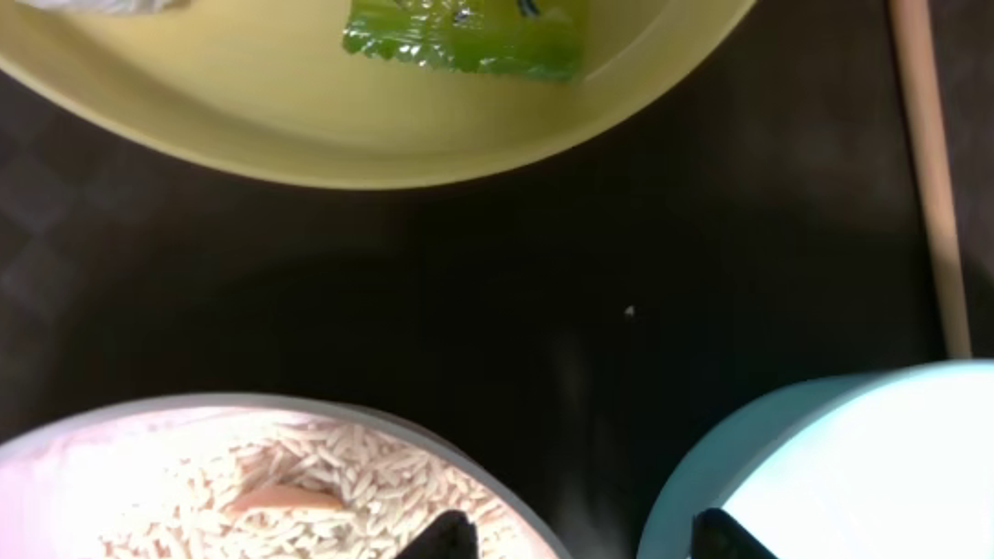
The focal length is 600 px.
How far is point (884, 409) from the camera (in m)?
0.131
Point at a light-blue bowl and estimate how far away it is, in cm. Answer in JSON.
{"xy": [941, 484], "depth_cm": 13.8}
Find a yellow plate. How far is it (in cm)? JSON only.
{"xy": [219, 79], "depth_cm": 11.4}
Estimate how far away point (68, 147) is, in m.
0.114
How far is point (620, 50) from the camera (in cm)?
12.2
